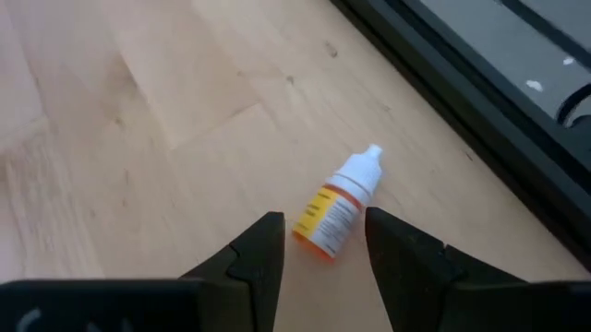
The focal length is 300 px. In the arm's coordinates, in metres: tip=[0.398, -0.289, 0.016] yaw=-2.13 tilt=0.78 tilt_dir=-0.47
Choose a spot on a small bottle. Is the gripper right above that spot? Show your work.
Small bottle: pixel (337, 207)
Going straight down, the gripper lands at: (325, 218)
Offset right in the picture ≈ 0.004 m
Offset up in the picture ≈ 0.003 m
Picture right, in the arm's axes = (cos(yaw), sin(yaw)) = (cos(-2.13), sin(-2.13)) = (-0.531, -0.848)
Picture up, in the arm's axes = (-sin(yaw), cos(yaw)) = (0.848, -0.531)
Move = offset right × picture right + offset up × picture up = 0.004 × (-0.531, -0.848) + 0.003 × (0.848, -0.531) = (0.000, -0.005) m
Goal = tip + move = (0.398, -0.289) + (0.000, -0.005) = (0.398, -0.294) m
Distance to move = √(0.000² + (-0.005)²) = 0.005 m
Lined up (within 0.02 m)? 0.005 < 0.02, so yes
